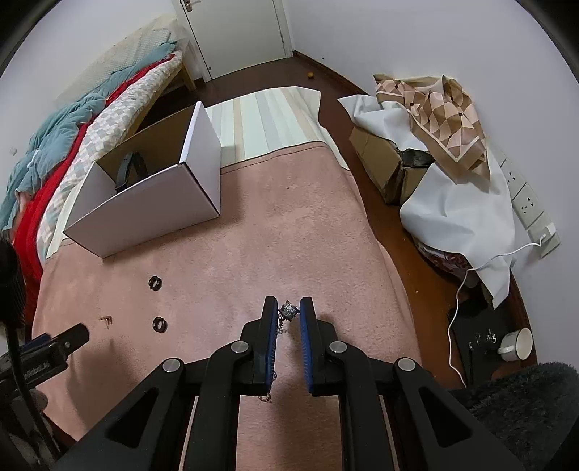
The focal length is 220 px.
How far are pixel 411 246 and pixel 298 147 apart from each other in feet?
1.695

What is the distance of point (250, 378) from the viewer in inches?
2.53

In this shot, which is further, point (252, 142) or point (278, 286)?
point (252, 142)

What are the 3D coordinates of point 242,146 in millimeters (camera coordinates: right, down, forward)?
(-53, -117, 240)

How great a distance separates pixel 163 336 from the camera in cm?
14.9

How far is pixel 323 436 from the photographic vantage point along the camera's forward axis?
10.1 cm

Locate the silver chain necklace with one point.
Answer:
(288,311)

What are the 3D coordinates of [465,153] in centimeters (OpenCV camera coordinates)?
(42.4, -22.2, 37.1)

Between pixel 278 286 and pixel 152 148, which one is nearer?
pixel 278 286

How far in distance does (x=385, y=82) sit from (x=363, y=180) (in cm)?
38.8

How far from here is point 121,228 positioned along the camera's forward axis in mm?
171

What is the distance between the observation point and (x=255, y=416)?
114 mm

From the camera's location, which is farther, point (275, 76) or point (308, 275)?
point (275, 76)

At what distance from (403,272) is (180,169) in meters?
0.590

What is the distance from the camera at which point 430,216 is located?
0.472 meters

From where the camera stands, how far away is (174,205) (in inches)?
6.58

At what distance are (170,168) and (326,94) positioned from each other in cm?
130.1

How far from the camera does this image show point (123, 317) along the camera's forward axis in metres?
0.163
